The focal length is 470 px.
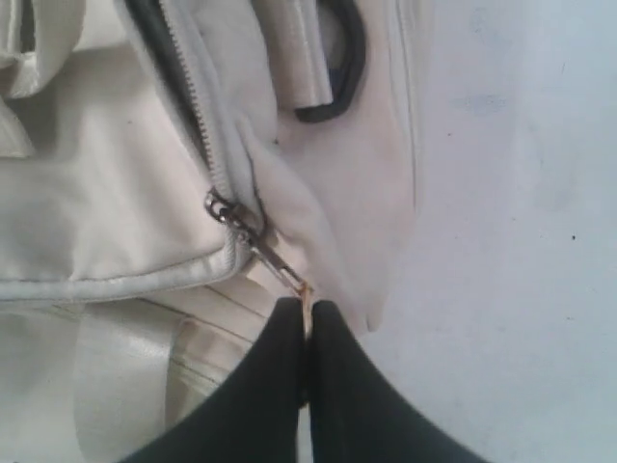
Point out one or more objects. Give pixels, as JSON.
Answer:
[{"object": "zipper teeth", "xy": [194, 96]}, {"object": "slider", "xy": [223, 206]}, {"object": "black ring", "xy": [337, 78]}]

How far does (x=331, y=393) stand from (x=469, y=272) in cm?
23.3

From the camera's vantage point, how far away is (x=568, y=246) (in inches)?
11.70

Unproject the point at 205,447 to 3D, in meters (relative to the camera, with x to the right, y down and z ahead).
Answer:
(-0.013, 0.030, 0.061)

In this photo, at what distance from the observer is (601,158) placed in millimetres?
302

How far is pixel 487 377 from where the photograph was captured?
288mm

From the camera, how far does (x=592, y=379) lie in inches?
11.50

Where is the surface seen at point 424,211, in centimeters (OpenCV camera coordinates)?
(7.2, 0.0, 29.2)

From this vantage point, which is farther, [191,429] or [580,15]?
[580,15]

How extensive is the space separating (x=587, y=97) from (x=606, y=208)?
7.1 centimetres

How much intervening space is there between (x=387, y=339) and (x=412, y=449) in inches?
9.07

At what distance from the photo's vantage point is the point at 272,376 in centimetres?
8.2

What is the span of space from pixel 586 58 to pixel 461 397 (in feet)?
0.75

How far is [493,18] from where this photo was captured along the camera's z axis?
0.997 feet

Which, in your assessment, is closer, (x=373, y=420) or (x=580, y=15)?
(x=373, y=420)

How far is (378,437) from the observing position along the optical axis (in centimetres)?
6.5

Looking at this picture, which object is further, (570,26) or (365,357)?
(570,26)

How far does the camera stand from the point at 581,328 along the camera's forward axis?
11.57 inches
